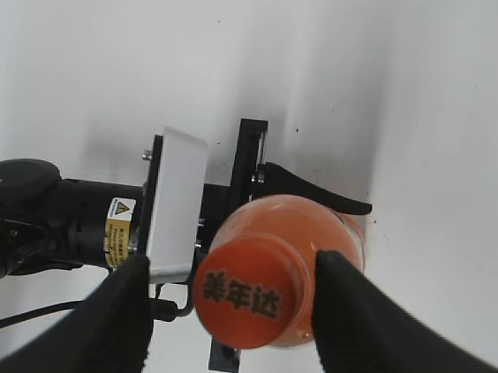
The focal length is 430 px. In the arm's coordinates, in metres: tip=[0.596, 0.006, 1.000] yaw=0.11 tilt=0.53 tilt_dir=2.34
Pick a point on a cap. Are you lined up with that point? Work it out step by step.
Cap: at (242, 296)
Spot straight below the gripper: (233, 288)
Offset right in the image ~ 0.005 m
Offset up in the image ~ 0.000 m
Image right, in the arm's axes = (cos(yaw), sin(yaw)) = (cos(0.11), sin(0.11)) = (0.994, 0.110)
Image up, in the arm's axes = (-sin(yaw), cos(yaw)) = (-0.110, 0.994)
Move = offset right * image right + offset up * image up = 0.005 * (0.994, 0.110) + 0.000 * (-0.110, 0.994) = (0.005, 0.001) m
Target = tip + move = (0.596, 0.006) + (0.005, 0.001) = (0.601, 0.007) m
Distance to move = sqrt(0.005**2 + 0.001**2) = 0.005 m
Lined up (within 0.02 m)? 0.005 < 0.02, so yes
